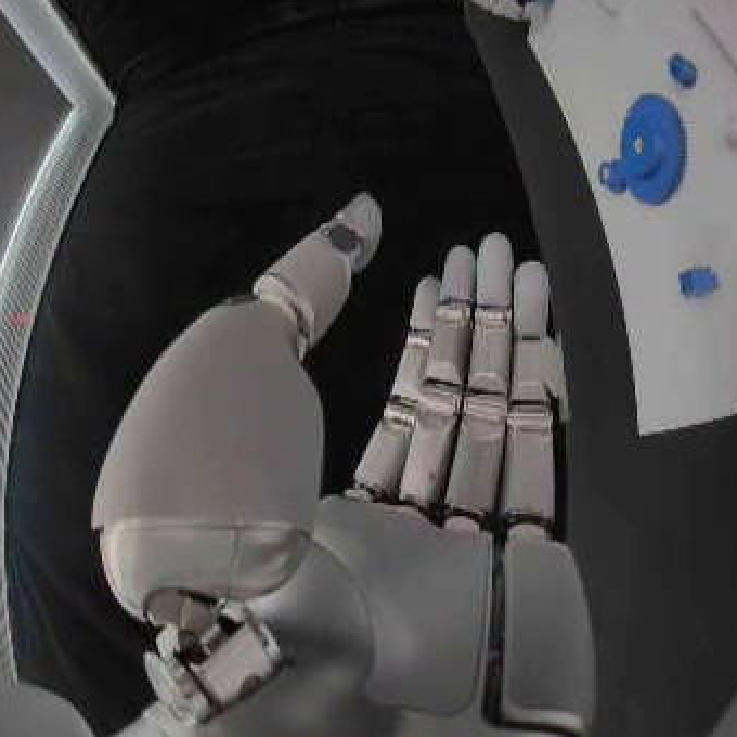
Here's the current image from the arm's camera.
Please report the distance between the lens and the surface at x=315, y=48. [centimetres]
91.2 centimeters from the camera.

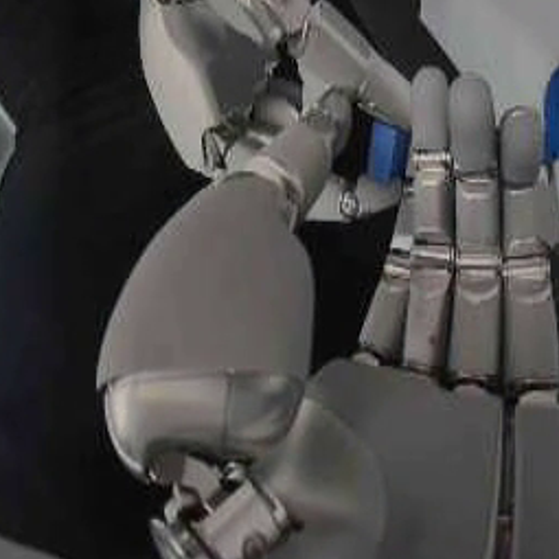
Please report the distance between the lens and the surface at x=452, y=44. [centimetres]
23.1 centimeters from the camera.

